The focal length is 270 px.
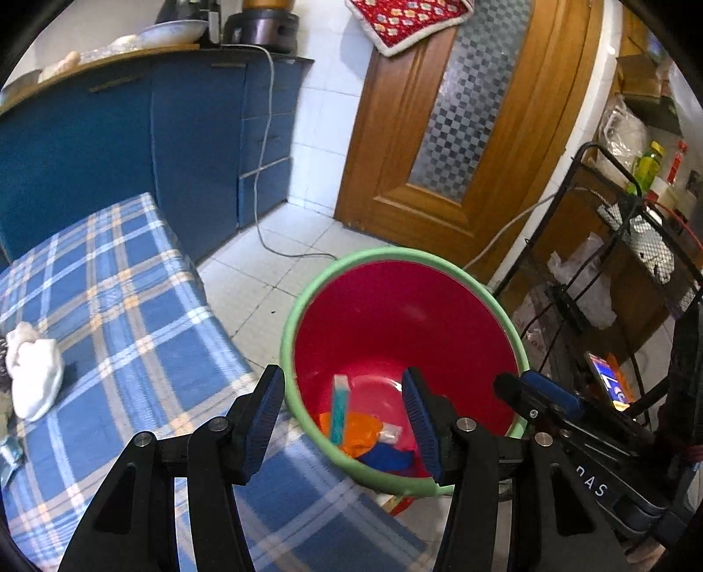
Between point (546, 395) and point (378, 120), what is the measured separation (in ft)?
3.65

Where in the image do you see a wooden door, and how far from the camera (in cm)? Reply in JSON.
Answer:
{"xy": [466, 110], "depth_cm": 78.8}

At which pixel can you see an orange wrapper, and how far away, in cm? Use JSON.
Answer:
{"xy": [365, 434], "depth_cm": 36.6}

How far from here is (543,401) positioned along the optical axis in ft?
0.38

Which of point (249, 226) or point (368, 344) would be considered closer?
point (368, 344)

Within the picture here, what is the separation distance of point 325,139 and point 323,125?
7.2 cm

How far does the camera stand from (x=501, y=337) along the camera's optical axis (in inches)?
10.52

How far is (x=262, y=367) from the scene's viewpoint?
2.489 feet

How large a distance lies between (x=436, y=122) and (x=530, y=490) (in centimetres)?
115.4

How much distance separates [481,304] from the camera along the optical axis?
11.36 inches

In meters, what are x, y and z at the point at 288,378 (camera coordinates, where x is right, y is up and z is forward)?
(-0.045, -0.061, 0.206)

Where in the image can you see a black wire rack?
(634,207)

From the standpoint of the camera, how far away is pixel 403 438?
38.2 cm

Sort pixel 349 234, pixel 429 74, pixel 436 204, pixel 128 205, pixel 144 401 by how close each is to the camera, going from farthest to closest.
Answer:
pixel 349 234
pixel 436 204
pixel 429 74
pixel 128 205
pixel 144 401

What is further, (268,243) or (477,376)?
(268,243)

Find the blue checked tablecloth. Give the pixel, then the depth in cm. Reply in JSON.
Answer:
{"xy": [123, 317], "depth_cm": 16.1}

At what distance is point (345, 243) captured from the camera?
1.24 m

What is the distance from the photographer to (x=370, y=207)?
1202 millimetres

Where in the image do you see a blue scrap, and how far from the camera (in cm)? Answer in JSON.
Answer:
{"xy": [387, 458], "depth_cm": 34.9}

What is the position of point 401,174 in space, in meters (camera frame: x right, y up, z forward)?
(0.239, 0.538, 1.052)

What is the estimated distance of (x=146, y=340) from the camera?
0.15 m

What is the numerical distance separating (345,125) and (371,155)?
20.8cm
